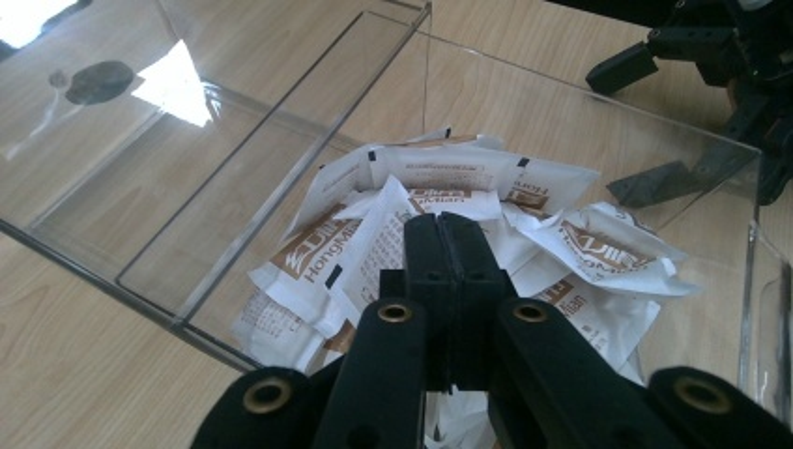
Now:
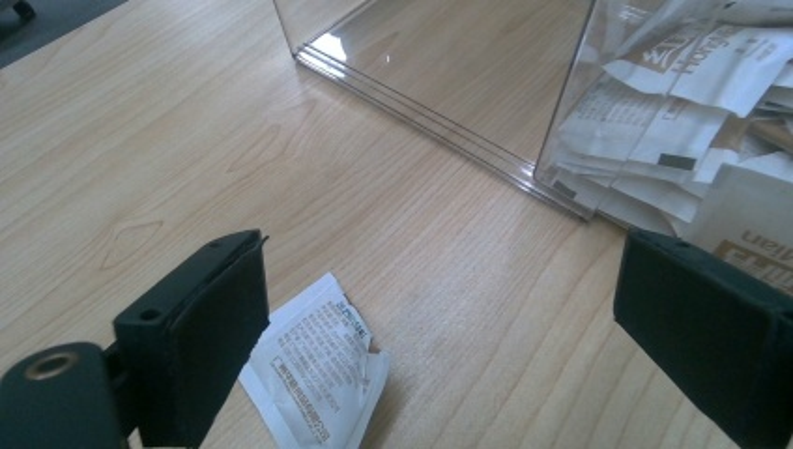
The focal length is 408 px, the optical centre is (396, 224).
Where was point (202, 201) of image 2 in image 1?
out of view
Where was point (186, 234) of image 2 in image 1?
out of view
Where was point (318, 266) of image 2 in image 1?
out of view
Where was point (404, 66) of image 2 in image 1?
[141, 231]
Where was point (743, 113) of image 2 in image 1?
[335, 328]
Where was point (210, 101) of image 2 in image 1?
out of view
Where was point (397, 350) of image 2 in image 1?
out of view
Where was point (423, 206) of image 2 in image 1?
[145, 396]
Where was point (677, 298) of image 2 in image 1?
on the gripper
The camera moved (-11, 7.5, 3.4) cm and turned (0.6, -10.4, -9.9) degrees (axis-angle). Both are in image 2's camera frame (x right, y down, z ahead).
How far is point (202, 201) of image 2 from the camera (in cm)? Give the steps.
Match in image 1: out of view, so can't triangulate
Estimated depth ≈ 19.2 cm
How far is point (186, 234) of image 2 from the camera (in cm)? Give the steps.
Match in image 1: out of view, so can't triangulate
Estimated depth ≈ 18.3 cm
